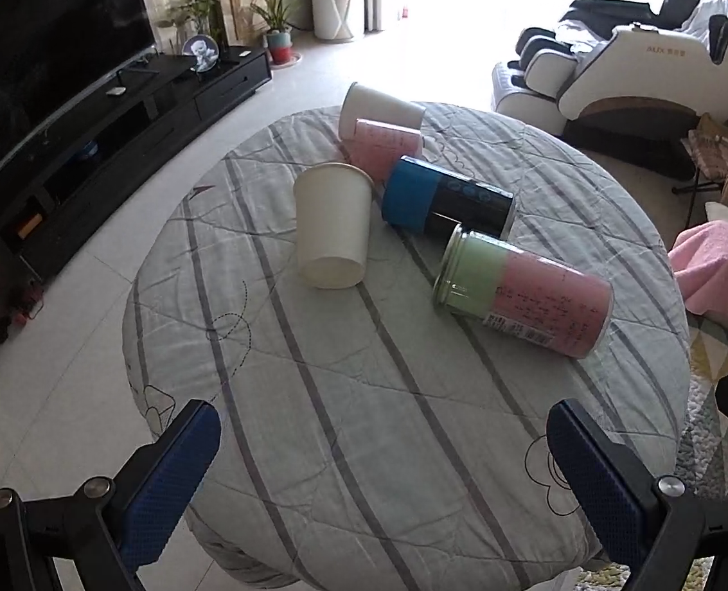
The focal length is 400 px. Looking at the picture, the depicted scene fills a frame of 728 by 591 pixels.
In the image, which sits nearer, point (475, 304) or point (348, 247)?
point (475, 304)

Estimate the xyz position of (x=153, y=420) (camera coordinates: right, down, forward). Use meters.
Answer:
(-0.168, 0.099, 0.271)

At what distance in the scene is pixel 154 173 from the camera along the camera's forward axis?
5.025ft

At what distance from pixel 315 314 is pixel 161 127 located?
1.577 metres

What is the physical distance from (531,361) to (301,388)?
17.7cm

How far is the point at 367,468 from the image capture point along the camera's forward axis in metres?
0.248

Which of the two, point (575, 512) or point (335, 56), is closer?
point (575, 512)

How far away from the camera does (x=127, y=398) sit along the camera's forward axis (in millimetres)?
995

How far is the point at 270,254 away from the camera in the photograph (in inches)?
13.83

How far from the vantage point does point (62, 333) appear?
3.635 ft

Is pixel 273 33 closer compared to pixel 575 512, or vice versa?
pixel 575 512

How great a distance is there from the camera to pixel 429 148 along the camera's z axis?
0.437 metres

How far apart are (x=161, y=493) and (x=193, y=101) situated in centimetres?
186.7

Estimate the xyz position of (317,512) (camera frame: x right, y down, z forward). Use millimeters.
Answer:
(-32, 144, 233)

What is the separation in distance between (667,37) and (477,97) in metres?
1.075

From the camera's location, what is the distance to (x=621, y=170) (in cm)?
151.6

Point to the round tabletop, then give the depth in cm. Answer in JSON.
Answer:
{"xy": [326, 412], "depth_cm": 27.2}

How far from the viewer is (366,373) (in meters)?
0.288
